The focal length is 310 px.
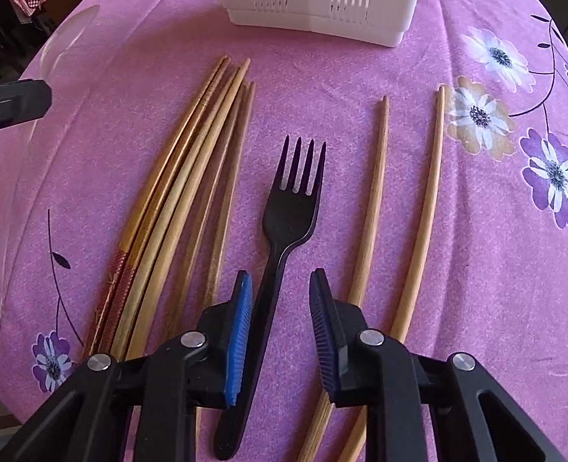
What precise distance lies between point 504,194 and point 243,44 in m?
0.200

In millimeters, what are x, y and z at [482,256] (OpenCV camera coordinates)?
(105, 16, 139)

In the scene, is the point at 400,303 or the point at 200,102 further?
the point at 200,102

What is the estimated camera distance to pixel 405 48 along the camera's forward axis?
179 millimetres

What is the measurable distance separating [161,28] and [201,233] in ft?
0.622

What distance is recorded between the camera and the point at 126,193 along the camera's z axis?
0.536 ft

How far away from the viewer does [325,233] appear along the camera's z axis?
149 mm

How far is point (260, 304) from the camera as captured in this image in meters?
0.139

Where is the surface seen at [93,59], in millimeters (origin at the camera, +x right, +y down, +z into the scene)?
(-170, -149, 202)

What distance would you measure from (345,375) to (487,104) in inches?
7.72

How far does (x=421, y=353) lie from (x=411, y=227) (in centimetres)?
6.3

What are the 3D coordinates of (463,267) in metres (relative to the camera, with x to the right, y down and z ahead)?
(0.092, 0.020, 0.139)

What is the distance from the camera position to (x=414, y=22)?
18.7cm

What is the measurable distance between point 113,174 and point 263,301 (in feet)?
0.395

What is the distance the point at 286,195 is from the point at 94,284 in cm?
12.0

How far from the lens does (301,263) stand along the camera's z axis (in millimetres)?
147

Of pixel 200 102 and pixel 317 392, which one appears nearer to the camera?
pixel 317 392

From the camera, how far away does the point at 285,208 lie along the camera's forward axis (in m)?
0.151

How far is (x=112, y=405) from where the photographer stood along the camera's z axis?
5.8 cm

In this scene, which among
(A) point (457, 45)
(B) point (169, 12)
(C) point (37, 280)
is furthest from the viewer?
(B) point (169, 12)

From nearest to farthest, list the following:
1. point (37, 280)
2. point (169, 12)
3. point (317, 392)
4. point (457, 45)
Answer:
point (317, 392), point (37, 280), point (457, 45), point (169, 12)

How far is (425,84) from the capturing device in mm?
169

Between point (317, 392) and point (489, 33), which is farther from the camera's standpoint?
point (489, 33)
